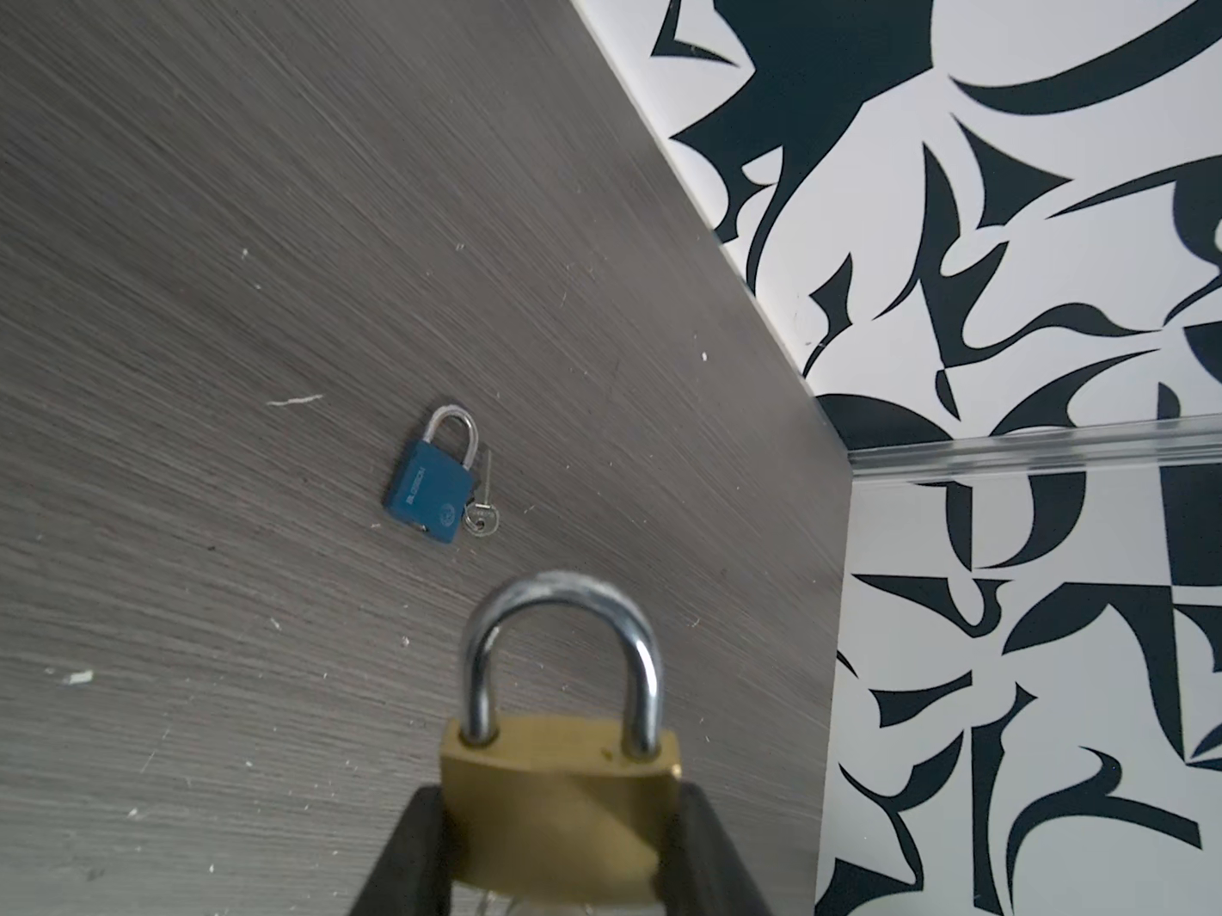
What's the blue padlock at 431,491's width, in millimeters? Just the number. 37
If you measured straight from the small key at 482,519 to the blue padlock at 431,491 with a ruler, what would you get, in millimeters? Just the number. 45
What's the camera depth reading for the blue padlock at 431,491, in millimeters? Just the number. 273
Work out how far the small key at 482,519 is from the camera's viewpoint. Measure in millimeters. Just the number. 312
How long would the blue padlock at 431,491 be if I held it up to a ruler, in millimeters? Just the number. 64
